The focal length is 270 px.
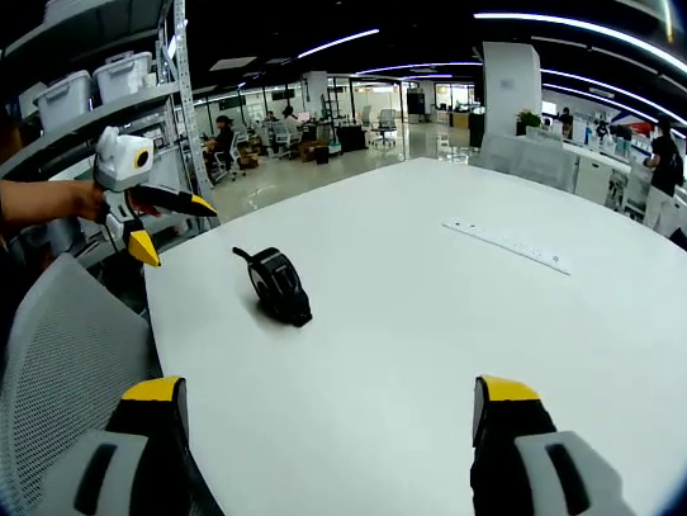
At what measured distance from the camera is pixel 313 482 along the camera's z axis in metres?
0.172

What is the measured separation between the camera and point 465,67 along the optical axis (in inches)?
179.22

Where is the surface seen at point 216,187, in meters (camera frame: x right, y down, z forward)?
(-2.087, -1.167, 3.952)

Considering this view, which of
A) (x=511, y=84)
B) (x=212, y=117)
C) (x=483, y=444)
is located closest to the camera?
(x=483, y=444)

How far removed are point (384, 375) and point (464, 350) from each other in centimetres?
10.2

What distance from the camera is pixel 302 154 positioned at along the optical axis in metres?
4.609

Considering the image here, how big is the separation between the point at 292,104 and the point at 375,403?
6365mm

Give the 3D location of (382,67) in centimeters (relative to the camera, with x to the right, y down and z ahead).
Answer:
(94.9, -444.0, 509.5)

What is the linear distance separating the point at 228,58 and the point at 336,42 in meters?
2.152

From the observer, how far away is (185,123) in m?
0.857

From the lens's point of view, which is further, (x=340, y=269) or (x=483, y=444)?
(x=340, y=269)

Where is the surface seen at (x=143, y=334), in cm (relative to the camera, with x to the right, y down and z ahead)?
(-32.0, 12.5, 33.3)

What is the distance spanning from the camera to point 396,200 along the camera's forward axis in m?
0.699

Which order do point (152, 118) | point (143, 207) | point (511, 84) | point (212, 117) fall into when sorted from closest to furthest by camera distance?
1. point (143, 207)
2. point (152, 118)
3. point (511, 84)
4. point (212, 117)

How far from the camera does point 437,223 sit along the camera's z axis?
56.7cm

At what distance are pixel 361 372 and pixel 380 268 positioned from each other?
202 millimetres

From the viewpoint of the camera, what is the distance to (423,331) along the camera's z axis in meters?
0.318

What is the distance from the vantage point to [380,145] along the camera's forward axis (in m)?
5.050

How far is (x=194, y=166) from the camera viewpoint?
94.7 cm

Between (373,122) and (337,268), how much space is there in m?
5.780

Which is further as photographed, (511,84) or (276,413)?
(511,84)

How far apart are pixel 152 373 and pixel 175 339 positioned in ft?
0.222

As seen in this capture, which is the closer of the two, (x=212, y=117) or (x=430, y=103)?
(x=212, y=117)
